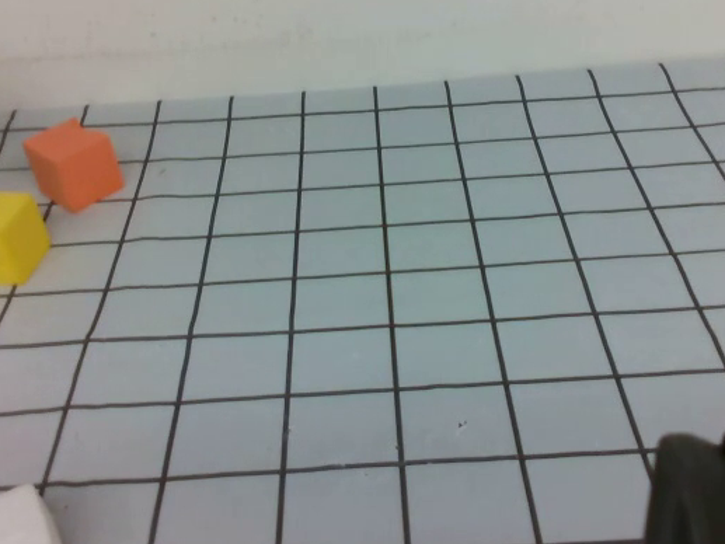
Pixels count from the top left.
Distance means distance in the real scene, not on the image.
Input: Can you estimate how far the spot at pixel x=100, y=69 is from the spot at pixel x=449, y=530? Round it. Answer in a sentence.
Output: The spot at pixel x=100, y=69 lies at a distance from the spot at pixel x=449, y=530 of about 0.39 metres.
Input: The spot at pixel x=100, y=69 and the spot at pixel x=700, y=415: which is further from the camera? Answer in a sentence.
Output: From the camera's viewpoint, the farther of the spot at pixel x=100, y=69 and the spot at pixel x=700, y=415 is the spot at pixel x=100, y=69.
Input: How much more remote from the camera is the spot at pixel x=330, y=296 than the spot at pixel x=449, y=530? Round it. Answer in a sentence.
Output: From the camera, the spot at pixel x=330, y=296 is more distant than the spot at pixel x=449, y=530 by 0.10 metres.
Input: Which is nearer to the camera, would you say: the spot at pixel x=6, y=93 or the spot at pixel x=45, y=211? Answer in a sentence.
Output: The nearer to the camera, of the spot at pixel x=6, y=93 and the spot at pixel x=45, y=211, is the spot at pixel x=45, y=211.
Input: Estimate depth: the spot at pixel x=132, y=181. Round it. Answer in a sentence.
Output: The spot at pixel x=132, y=181 appears at a camera distance of 0.51 metres.
